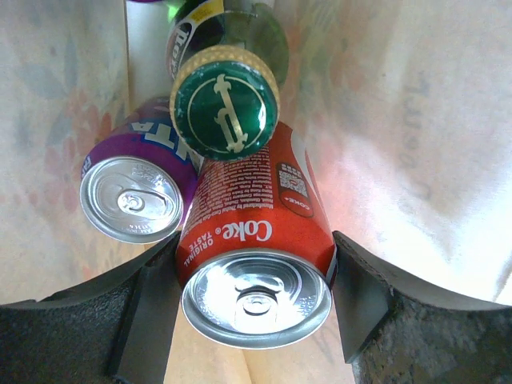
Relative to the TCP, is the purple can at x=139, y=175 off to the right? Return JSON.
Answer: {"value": false}
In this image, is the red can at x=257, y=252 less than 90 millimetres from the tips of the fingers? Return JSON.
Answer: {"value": true}
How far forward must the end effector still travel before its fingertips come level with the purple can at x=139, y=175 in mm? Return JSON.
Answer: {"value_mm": 28}
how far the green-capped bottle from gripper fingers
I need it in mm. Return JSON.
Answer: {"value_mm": 92}
